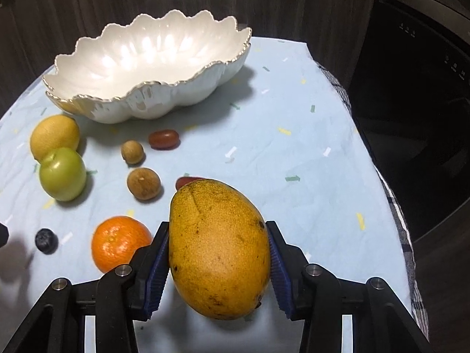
1. What gripper opening do I need for the mango, in cm?
4.5 centimetres.
